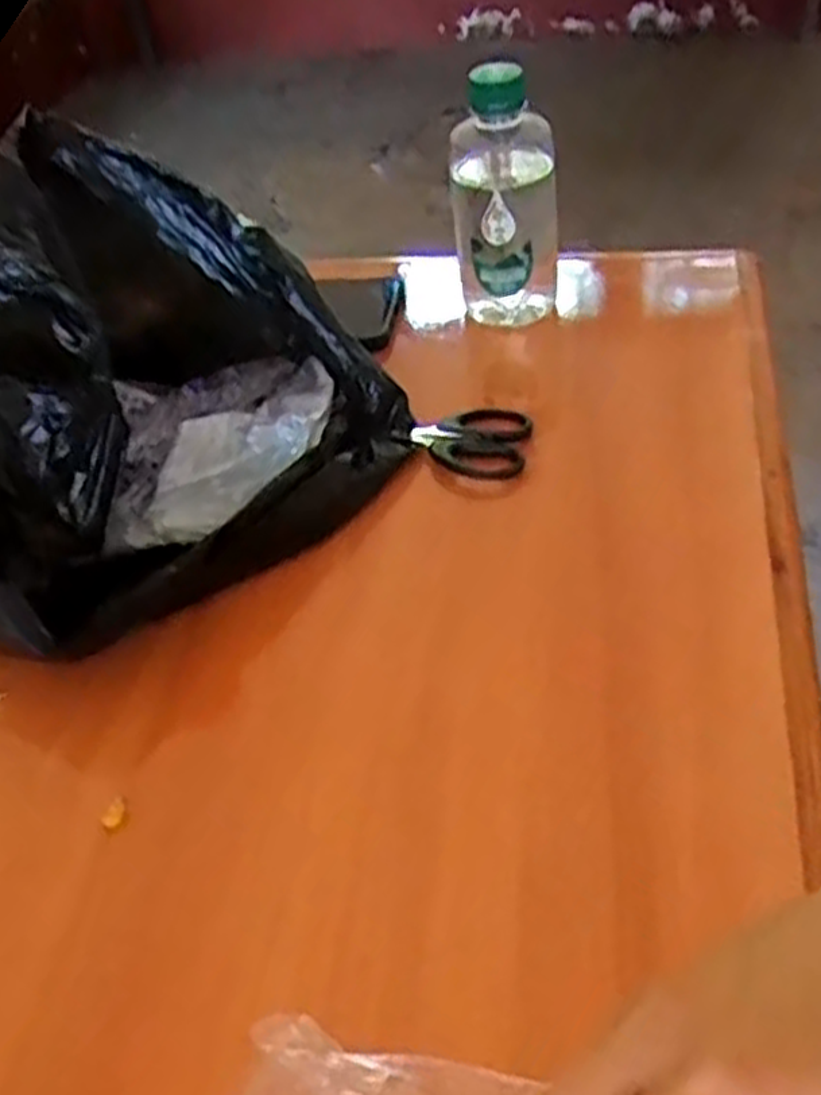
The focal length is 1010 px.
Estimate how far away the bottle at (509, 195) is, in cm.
63.1
